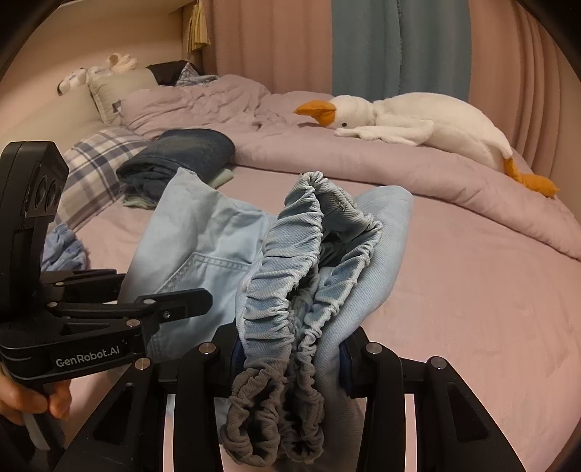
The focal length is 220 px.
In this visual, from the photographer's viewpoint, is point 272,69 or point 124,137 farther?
point 272,69

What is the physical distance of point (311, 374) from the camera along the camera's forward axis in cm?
8.0

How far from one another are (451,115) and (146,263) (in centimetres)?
73.0

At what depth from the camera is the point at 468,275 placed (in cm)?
24.8

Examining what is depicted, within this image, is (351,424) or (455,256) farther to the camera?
(455,256)

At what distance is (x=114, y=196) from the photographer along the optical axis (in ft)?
1.523

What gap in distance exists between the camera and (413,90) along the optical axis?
0.805m

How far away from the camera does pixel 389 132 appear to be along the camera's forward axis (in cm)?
48.2

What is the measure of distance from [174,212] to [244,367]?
128 millimetres

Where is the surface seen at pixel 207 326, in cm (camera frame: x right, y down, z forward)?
(-6.4, 6.1, 15.5)

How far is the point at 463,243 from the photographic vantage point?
297 millimetres

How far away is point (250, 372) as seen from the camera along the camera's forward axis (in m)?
0.076

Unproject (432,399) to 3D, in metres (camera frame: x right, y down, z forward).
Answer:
(0.047, 0.050, 0.049)

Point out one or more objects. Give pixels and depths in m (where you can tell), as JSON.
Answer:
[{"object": "bunched elastic waistband", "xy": [301, 260], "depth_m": 0.087}, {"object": "plaid pillow", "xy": [95, 163]}, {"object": "crumpled blue garment", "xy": [61, 251]}]

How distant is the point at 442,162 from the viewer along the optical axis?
38.9 centimetres

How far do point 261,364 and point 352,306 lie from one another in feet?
0.145

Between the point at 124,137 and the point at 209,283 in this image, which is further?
the point at 124,137

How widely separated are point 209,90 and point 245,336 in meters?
1.109
